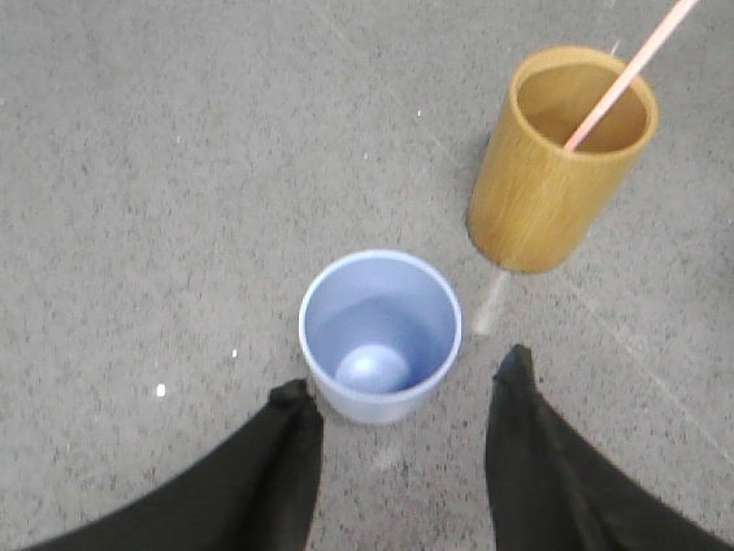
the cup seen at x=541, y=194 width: 0.08 metres
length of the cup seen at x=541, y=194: 0.15 metres
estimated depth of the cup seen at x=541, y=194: 0.36 metres
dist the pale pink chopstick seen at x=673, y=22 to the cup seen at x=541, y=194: 0.11 metres
